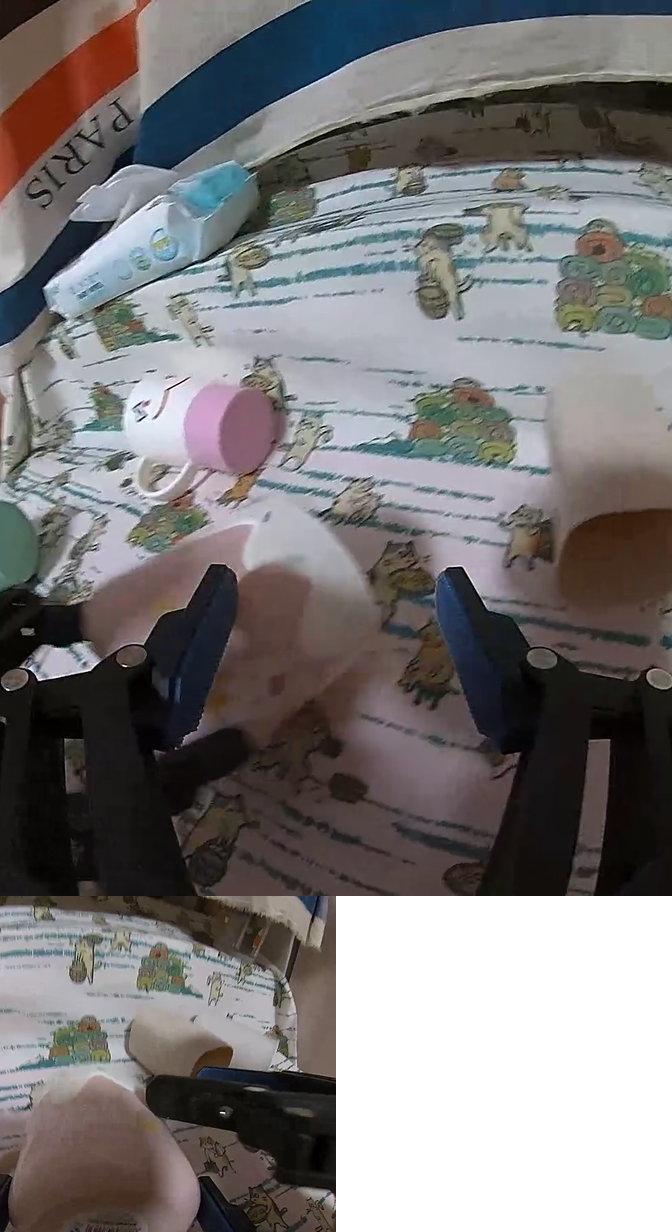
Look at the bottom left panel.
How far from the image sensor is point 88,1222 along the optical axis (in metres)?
0.077

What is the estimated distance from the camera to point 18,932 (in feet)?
0.622

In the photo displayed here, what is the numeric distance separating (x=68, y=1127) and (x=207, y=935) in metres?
0.473

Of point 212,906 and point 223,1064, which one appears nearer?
point 223,1064

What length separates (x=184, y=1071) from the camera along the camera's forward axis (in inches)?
9.63

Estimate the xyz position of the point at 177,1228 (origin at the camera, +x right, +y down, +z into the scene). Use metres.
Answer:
(0.008, 0.065, 0.088)

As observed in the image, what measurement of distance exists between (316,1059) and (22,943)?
496mm

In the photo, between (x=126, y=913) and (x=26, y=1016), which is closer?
(x=26, y=1016)

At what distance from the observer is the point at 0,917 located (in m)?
0.228

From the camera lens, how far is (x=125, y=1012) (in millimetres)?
301

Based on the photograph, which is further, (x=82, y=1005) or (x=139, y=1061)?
(x=139, y=1061)

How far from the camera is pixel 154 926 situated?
0.359m

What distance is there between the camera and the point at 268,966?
0.454m

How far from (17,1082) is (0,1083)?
0.063ft

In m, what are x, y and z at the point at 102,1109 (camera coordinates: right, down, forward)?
(-0.027, 0.019, 0.102)

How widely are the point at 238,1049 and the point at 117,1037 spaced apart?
14.9cm

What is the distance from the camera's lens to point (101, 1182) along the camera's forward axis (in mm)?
77

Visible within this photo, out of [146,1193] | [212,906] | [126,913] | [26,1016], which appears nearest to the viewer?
[146,1193]

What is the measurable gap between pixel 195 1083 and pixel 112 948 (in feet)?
0.698

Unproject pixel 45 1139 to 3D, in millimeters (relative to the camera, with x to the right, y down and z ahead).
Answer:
(-47, 29, 87)

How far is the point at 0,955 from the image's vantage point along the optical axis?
18.8cm

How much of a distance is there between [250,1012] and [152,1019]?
0.240m

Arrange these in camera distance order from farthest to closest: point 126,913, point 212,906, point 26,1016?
point 212,906, point 126,913, point 26,1016
